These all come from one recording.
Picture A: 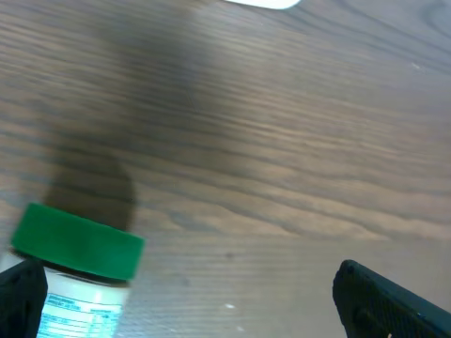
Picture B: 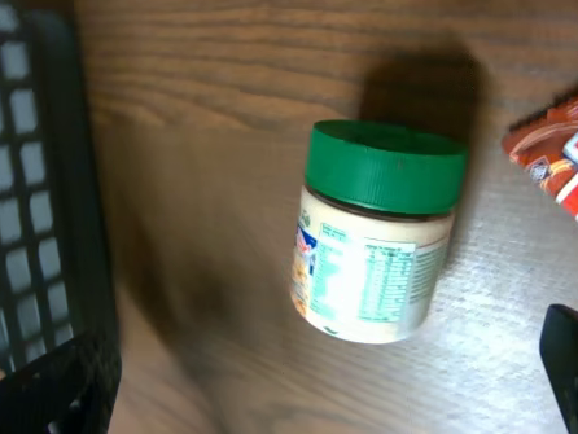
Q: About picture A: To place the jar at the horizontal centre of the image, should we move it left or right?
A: Right
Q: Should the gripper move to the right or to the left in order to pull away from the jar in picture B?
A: Left
